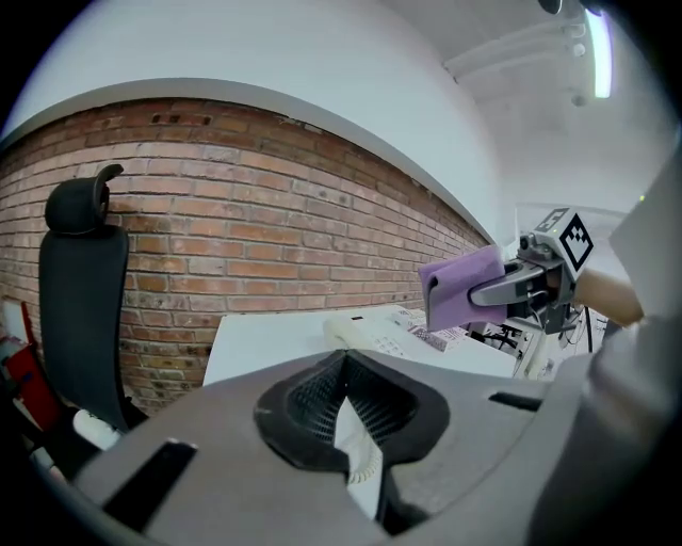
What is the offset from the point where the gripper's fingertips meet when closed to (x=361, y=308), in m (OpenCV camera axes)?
(0.081, 0.118, 0.622)

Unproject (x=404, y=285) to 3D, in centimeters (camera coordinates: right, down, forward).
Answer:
(35.5, 7.7, 88.8)

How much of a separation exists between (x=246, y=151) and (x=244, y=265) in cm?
36.9

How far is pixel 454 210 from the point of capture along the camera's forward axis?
1.100 metres

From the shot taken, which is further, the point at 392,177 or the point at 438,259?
the point at 438,259

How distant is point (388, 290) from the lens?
2.706ft

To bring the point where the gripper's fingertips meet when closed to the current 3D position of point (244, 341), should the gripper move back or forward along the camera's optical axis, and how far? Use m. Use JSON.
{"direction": "forward", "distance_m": 0.240}

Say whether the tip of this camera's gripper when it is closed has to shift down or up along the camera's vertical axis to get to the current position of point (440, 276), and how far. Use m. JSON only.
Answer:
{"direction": "up", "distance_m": 0.047}

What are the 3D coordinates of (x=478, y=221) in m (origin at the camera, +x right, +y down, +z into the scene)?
(1.171, -0.435, 1.106)

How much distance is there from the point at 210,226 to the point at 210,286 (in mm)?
185

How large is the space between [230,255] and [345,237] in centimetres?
42.1

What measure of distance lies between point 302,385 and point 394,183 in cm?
87.2

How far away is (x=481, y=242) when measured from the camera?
1.616 metres

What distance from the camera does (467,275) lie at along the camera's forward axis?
17.2 cm

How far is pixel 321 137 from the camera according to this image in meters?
0.506

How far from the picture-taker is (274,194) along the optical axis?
1.559 feet

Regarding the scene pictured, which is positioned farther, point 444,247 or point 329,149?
point 444,247

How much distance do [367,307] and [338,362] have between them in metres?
0.687

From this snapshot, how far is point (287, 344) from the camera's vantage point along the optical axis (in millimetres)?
381

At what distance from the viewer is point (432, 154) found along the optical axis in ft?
2.086

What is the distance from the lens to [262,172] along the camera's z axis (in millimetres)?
441

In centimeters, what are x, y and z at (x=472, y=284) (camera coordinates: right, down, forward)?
(16.9, 1.6, 17.6)

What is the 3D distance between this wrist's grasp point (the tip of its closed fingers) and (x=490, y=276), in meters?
0.202

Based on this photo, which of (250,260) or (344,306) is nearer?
(250,260)

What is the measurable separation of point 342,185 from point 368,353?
0.633 m

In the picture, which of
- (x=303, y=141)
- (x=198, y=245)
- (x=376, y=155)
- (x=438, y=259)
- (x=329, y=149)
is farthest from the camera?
(x=438, y=259)

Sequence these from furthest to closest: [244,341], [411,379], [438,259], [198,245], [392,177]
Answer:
[438,259] → [392,177] → [198,245] → [244,341] → [411,379]
